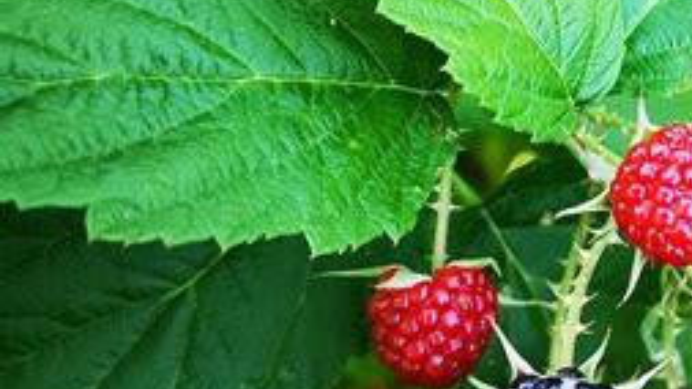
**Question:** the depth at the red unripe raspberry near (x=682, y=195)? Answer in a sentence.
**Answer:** The depth of the red unripe raspberry near (x=682, y=195) is 17.9cm.

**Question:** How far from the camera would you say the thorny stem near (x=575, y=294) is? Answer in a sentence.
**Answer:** The depth of the thorny stem near (x=575, y=294) is 18.7cm.

